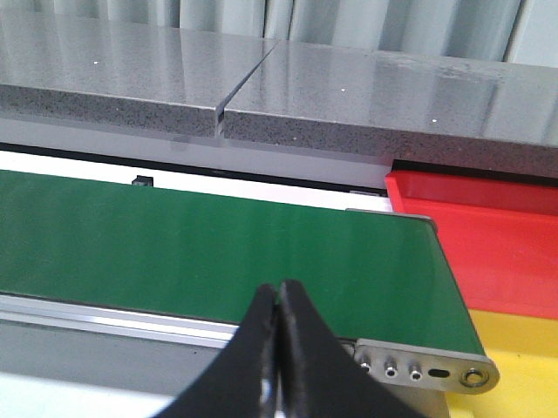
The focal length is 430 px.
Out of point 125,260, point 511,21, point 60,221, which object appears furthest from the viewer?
point 511,21

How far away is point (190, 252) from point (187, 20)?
95.7 cm

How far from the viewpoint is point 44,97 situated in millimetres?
555

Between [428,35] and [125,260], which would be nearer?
[125,260]

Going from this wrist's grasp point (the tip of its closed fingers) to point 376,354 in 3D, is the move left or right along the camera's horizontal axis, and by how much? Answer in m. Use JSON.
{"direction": "right", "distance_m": 0.052}

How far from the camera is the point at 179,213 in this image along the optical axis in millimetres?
352

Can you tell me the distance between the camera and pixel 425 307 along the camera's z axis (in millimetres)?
273

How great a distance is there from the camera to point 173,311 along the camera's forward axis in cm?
25.7

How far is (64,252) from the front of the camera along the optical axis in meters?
0.298

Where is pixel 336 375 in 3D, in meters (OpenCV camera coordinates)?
(0.009, 0.029, 0.071)

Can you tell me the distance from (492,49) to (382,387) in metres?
1.175

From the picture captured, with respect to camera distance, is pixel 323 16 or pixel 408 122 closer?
pixel 408 122

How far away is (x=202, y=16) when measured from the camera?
43.47 inches

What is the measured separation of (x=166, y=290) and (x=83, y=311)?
4.8 centimetres

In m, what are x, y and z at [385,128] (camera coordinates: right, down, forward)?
(0.124, -0.085, 0.508)

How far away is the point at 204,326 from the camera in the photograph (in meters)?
0.253

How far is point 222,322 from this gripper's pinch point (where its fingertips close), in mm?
145

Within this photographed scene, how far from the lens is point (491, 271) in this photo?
1.400ft

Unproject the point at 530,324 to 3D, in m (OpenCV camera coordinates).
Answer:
(0.189, 0.095, 0.327)

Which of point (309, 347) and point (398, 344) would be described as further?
point (398, 344)

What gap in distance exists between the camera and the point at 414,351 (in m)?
0.239

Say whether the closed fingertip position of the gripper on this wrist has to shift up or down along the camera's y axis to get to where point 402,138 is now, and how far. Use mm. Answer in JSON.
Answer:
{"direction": "up", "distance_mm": 105}

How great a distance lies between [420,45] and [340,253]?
0.951 metres

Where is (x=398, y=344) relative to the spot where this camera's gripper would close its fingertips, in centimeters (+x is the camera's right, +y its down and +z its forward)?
(6.6, 5.0, 12.5)

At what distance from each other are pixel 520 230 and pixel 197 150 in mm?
411

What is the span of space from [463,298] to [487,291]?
13.6 centimetres

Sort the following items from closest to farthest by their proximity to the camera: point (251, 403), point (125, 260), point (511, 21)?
1. point (251, 403)
2. point (125, 260)
3. point (511, 21)
